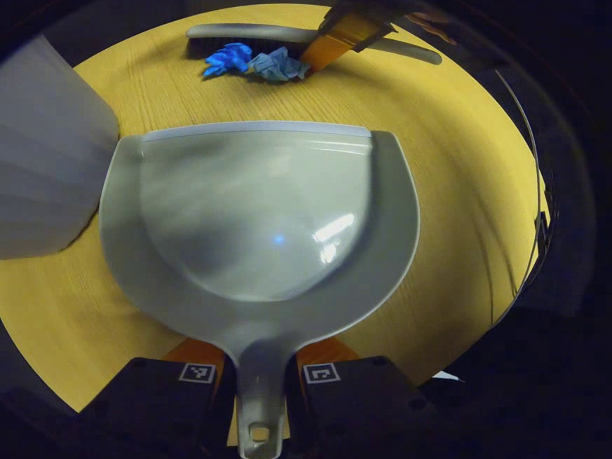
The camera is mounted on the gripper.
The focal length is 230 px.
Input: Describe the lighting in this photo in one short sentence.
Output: The table is lit with some bright glare, while the surroundings are very dark.
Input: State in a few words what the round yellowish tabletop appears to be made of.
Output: wood or wood-effect laminate
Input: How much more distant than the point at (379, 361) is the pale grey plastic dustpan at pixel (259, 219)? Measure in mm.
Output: 58 mm
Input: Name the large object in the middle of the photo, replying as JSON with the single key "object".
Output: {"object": "dustpan"}
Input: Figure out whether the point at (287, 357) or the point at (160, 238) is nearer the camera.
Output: the point at (287, 357)
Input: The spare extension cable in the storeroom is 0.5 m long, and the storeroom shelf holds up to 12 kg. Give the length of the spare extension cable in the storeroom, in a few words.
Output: 0.5 m
